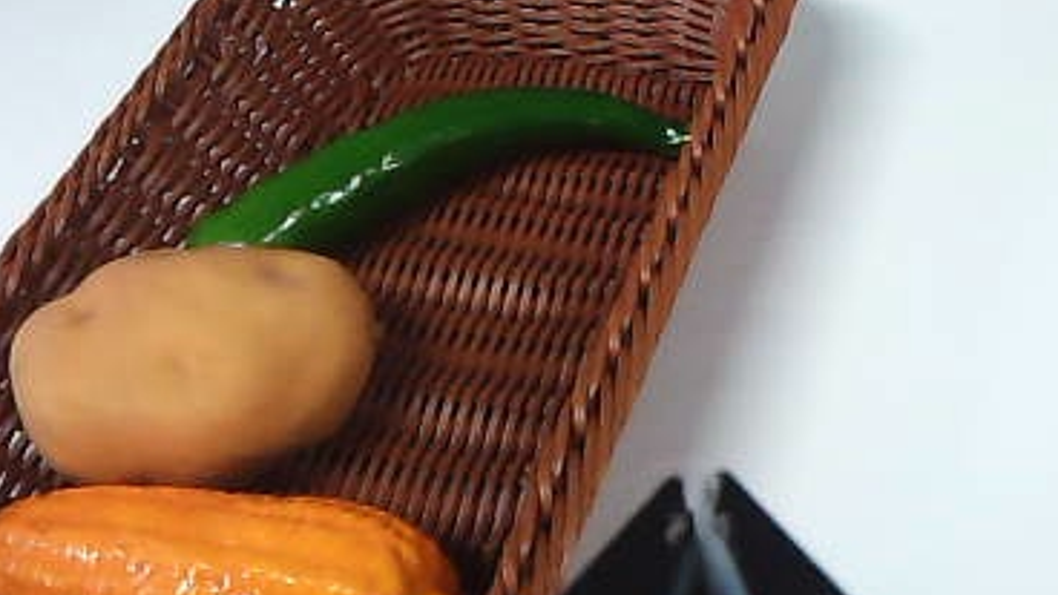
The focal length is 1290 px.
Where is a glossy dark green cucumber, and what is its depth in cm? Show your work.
Position in the image: (380, 171)
Opposite edges: (191, 231), (636, 104)
Size in pixels = √((636 − 191)² + (231 − 104)²) = 463 px
Actual size ≈ 14.0 cm
Depth = focal length × actual size / size in pixels = 1290 × 14.0 / 463 = 39.0 cm
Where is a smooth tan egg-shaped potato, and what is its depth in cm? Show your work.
Position in the image: (182, 366)
Opposite edges: (12, 366), (369, 366)
Size in pixels = 369 − 12 = 357 px
Actual size ≈ 9.0 cm
Depth = focal length × actual size / size in pixels = 1290 × 9.0 / 357 = 32.5 cm
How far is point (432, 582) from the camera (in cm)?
29.4
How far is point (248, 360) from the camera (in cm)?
32.9
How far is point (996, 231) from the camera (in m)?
0.395
